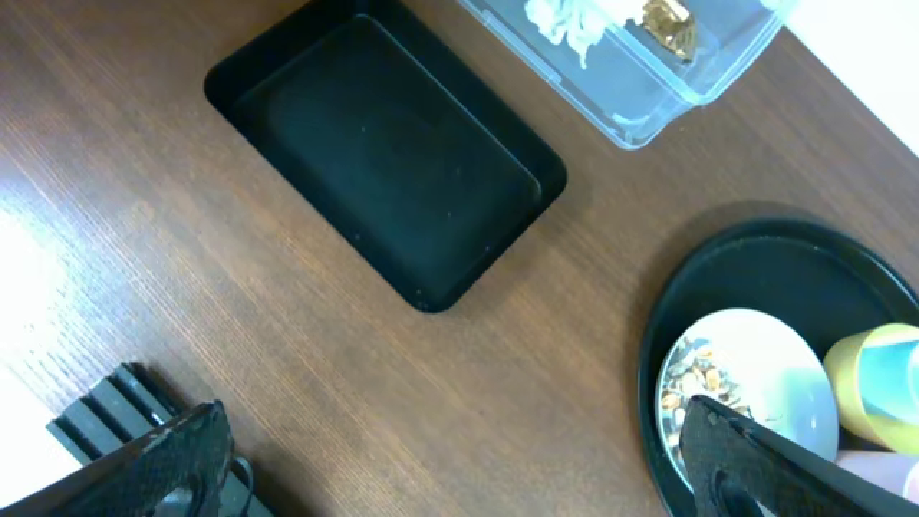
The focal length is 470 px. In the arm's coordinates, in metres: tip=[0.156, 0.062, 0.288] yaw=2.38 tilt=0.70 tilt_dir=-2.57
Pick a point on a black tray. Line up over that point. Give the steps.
Black tray: pixel (384, 171)
Where the gripper would land: (386, 376)
Gap right in the image ≈ -0.010 m
Gap up in the image ≈ 0.178 m
Image right, in the arm's axes = (cos(yaw), sin(yaw)) = (cos(2.38), sin(2.38)) = (-0.724, 0.690)
Image up, in the arm's axes = (-sin(yaw), cos(yaw)) = (-0.690, -0.724)
Move = gap right * image right + gap up * image up = -0.010 * (-0.724, 0.690) + 0.178 * (-0.690, -0.724) = (-0.116, -0.136) m
Target = tip + move = (0.156, 0.062) + (-0.116, -0.136) = (0.040, -0.074) m
Length of the move = sqrt((-0.116)^2 + (-0.136)^2) = 0.179 m
Lined up before moving (within 0.02 m)? 0.179 >= 0.02, so no
